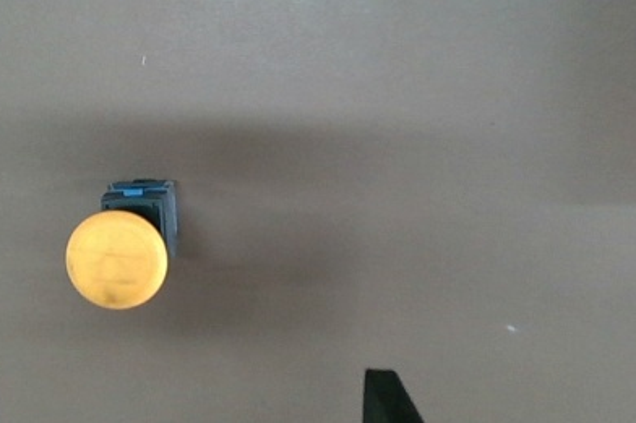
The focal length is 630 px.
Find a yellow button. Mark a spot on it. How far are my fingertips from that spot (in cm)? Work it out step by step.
Where the fingertips would meet: at (184, 384), depth: about 16.4 cm
Yellow button: at (116, 250), depth: about 23.6 cm
Ahead = object depth - fingertip depth = 23.6 - 16.4 = 7.2 cm
Right of the fingertips: about -3.1 cm
Down from the fingertips: about -2.4 cm
Distance = sqrt(ahead^2 + right^2 + down^2) = sqrt(7.2^2 + (-3.1)^2 + (-2.4)^2) = 8.2 cm
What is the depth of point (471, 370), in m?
0.322
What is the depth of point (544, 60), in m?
0.298
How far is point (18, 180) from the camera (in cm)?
31.3
